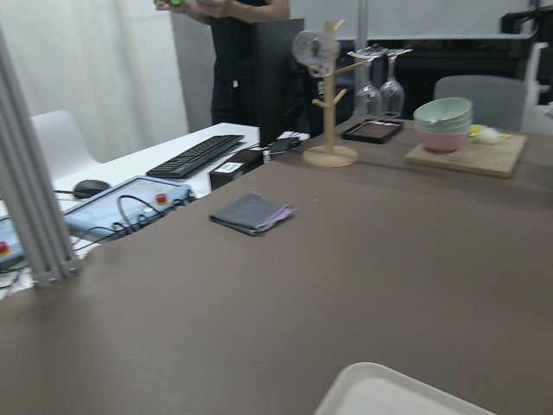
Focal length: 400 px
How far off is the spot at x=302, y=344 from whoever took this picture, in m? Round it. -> It's 0.48 metres away.
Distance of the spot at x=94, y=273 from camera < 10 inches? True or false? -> False
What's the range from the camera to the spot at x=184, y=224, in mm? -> I'd say 768 millimetres.
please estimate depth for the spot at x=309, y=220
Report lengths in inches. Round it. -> Close to 30 inches.
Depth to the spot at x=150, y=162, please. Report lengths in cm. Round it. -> The depth is 139 centimetres.
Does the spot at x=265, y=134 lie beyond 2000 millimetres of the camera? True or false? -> False
